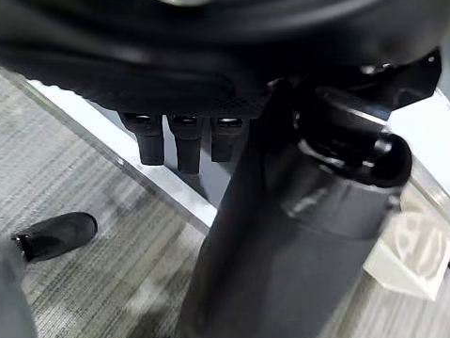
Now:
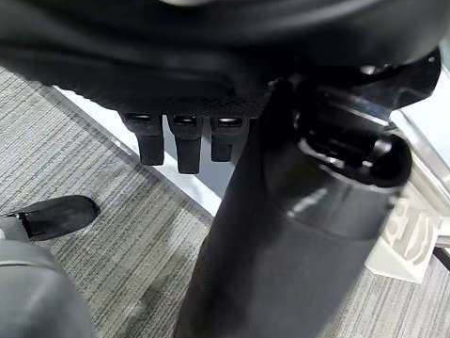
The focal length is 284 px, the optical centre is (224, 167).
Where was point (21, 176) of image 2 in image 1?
[29, 193]
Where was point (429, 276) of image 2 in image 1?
[443, 291]
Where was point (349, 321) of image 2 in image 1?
[359, 336]
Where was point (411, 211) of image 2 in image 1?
[424, 225]
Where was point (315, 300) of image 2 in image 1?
on the gripper
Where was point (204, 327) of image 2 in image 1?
on the gripper
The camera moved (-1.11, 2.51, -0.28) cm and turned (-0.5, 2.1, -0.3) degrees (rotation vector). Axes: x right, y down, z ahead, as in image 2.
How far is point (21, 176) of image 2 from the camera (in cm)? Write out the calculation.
Match in image 1: (29, 193)
Lens distortion: small
With the camera's turn undone = (29, 193) rotated by (0.5, -2.1, 0.3) degrees = (13, 190)
Parallax in y = 190 − 176 = 14 px
Pixels from centre = 190 − 167 = 23 px
Depth = (focal length × move down − pixels from centre × move ahead) ÷ parallax = (284 × 2.51 − 23 × (-0.28)) ÷ 14 = (712.84 − (-6.44)) ÷ 14 = 719.28 ÷ 14 = 51.4 cm
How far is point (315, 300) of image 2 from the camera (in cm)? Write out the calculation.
Match in image 1: it moves with the camera, so can't triangulate
Depth ≈ 7.1 cm
